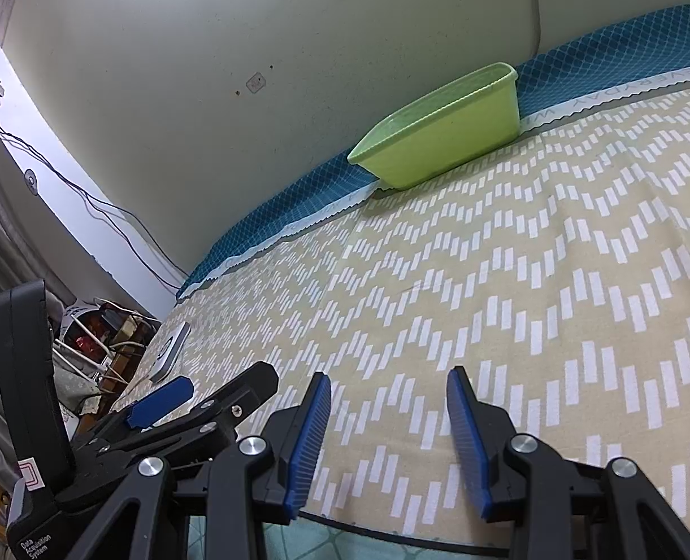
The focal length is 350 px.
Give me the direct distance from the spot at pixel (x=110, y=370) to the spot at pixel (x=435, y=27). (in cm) Roughly 96.2 cm.
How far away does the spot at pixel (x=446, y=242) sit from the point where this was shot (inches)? Roughly 8.4 in.
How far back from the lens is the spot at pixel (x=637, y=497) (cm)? Roughly 4.3 cm.
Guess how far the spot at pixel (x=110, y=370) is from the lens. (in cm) Roughly 70.5 cm.
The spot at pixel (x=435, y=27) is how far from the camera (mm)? Roughly 343 mm.
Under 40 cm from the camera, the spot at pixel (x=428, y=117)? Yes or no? Yes.
